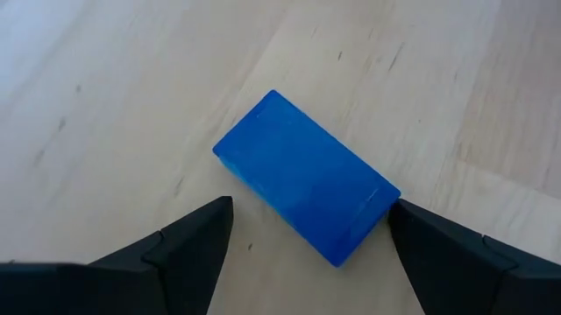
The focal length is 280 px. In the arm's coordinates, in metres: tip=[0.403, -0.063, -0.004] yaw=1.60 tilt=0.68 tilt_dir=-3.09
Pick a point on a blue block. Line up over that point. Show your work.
Blue block: pixel (330, 195)
Where the gripper would land: (309, 209)
Gap right in the picture: about 0.006 m
Gap up in the picture: about 0.002 m
Picture right, in the arm's axes = (cos(yaw), sin(yaw)) = (cos(1.60), sin(1.60)) = (-0.029, 1.000)
Picture up, in the arm's axes = (-sin(yaw), cos(yaw)) = (-1.000, -0.029)
Move = gap right * picture right + gap up * picture up = 0.006 * (-0.029, 1.000) + 0.002 * (-1.000, -0.029) = (-0.002, 0.006) m
New position = tip + move = (0.403, -0.063) + (-0.002, 0.006) = (0.401, -0.057) m
Length of the move = sqrt((-0.002)^2 + 0.006^2) = 0.006 m
Lined up before moving (within 0.02 m)? 0.006 < 0.02, so yes
